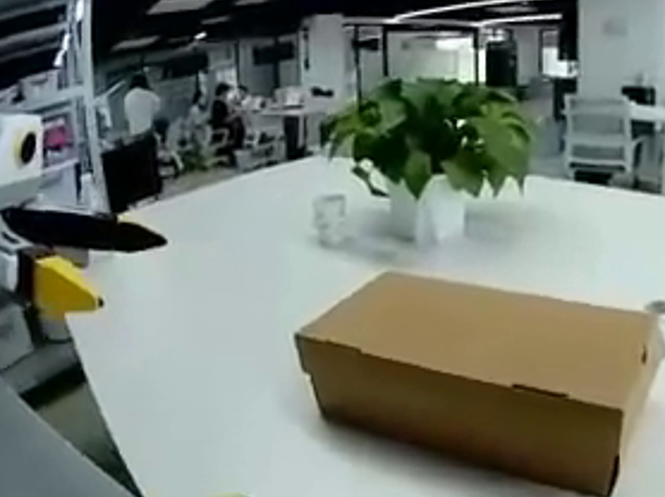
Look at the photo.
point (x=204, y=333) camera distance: 28.2 inches
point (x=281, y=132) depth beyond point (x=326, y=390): 206.8 inches
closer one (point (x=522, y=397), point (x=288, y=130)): Point (x=522, y=397)
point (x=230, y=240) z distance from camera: 44.8 inches
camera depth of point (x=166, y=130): 232.3 inches
